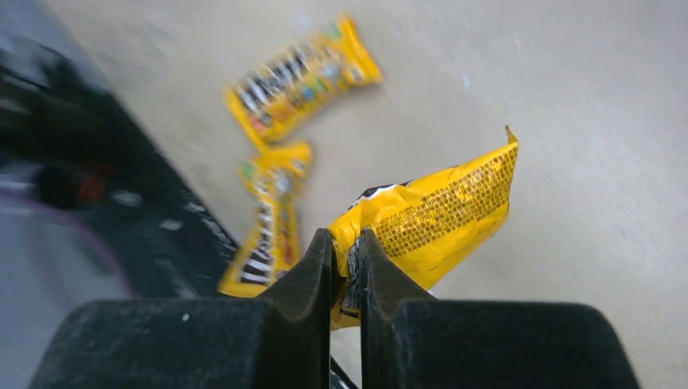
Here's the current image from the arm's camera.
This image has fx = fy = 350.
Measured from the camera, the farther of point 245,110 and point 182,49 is point 182,49.
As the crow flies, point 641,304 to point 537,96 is 16.0 cm.
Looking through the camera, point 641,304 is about 23.5 cm away.
